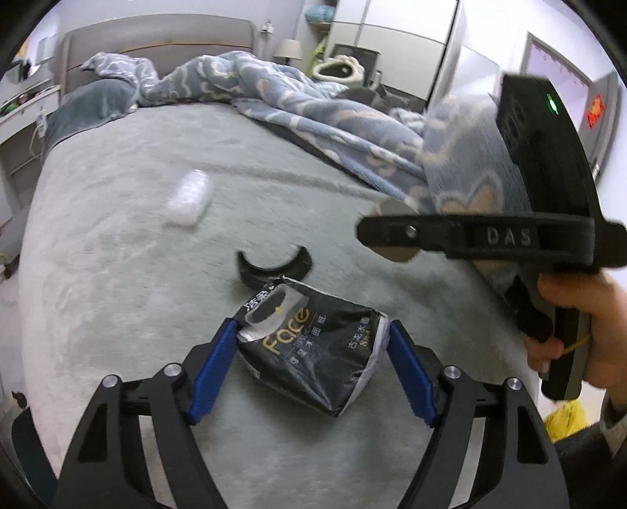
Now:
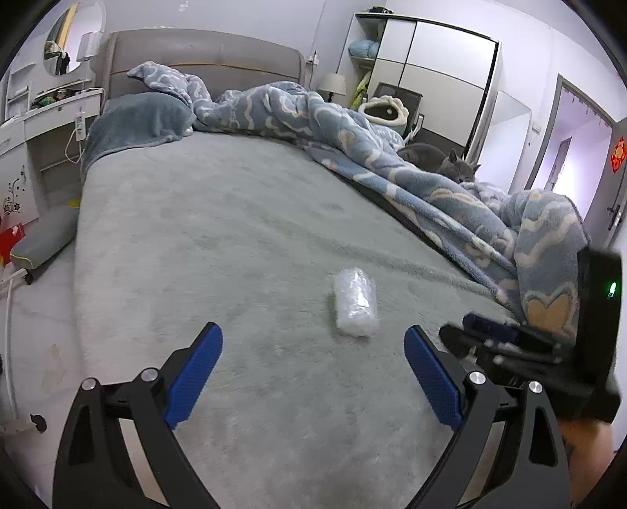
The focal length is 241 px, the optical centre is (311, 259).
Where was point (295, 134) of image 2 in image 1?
[230, 94]
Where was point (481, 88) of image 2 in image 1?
[441, 43]
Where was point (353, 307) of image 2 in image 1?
[177, 197]
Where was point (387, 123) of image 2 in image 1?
[340, 81]
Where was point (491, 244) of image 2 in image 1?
[397, 152]
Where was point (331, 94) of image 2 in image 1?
[288, 59]
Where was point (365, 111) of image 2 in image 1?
[320, 71]
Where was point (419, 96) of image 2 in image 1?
[376, 54]
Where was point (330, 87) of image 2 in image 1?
[285, 52]
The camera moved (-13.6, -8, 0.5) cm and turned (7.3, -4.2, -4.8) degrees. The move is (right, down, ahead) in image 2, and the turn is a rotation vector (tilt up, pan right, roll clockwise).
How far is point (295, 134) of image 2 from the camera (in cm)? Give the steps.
Match in image 1: (230, 94)
Lens distortion: too large to triangulate
Depth by eye ≈ 73.9 cm
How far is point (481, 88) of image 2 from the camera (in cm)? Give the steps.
Match in image 1: (441, 43)
Lens distortion: too large to triangulate
Depth by eye ≈ 118.2 cm
